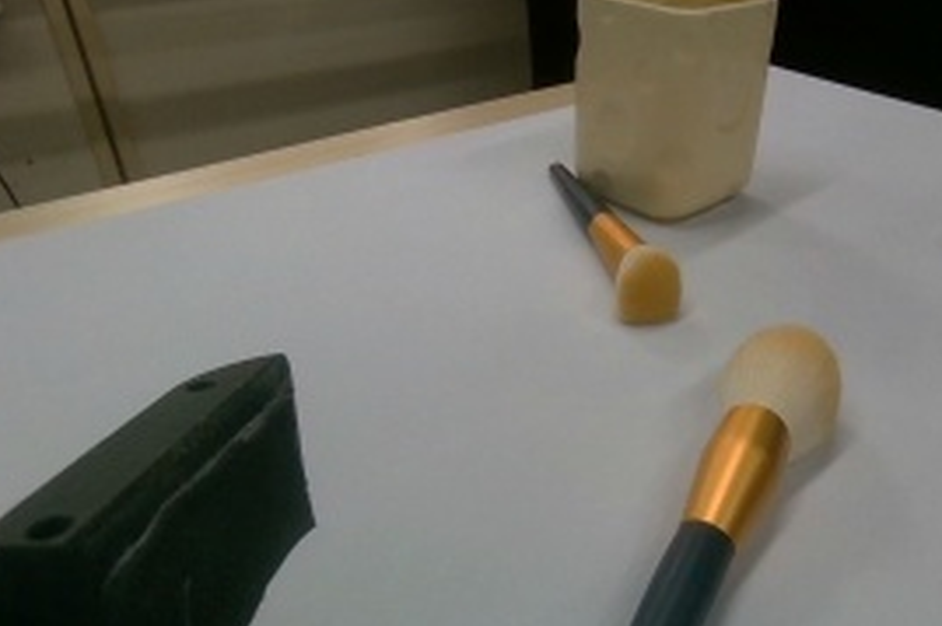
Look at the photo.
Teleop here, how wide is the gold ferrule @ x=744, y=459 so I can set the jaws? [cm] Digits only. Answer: 2.2
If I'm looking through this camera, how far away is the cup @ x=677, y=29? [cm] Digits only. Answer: 34.7
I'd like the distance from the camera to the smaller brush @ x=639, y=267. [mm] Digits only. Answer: 318
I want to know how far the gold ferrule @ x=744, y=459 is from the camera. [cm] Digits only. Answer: 22.1
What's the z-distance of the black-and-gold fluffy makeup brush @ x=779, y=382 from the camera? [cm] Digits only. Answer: 23.9
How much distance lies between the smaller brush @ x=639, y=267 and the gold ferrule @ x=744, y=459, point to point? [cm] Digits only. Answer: 11.9
